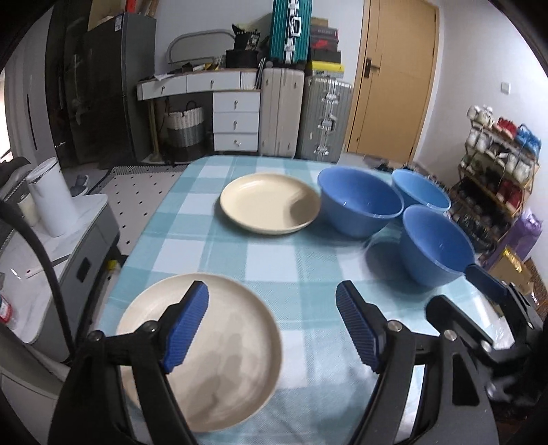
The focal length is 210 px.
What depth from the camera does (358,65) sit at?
1.383 m

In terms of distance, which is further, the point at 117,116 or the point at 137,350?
the point at 117,116

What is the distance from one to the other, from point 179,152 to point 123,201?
61.4cm

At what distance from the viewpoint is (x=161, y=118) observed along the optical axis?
1467mm

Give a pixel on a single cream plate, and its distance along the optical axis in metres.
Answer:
[269,202], 0.432 metres

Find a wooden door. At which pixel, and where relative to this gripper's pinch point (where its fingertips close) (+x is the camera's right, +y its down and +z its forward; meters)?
(394, 75), offset (1.193, -1.517, 1.263)

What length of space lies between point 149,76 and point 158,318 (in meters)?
1.899

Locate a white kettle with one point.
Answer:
(51,202)

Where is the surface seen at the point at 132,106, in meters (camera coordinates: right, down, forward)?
(-1.116, -0.965, 1.205)

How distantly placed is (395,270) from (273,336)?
243 millimetres

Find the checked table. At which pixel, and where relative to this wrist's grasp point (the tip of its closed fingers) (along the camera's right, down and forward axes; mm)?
(271, 264), offset (-1, 20, 182)

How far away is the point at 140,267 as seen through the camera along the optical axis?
279mm

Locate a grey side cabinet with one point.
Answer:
(51, 246)

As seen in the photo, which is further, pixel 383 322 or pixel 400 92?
pixel 400 92

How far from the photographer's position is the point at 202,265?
0.299m

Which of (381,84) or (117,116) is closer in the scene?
(117,116)

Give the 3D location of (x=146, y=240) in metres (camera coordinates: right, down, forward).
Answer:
(-0.220, 0.023, 0.323)

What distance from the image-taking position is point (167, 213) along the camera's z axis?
381 mm

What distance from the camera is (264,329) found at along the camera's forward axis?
0.214 m

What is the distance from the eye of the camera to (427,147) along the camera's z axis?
176.2cm

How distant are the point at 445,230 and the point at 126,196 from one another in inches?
61.56

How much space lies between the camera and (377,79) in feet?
4.767
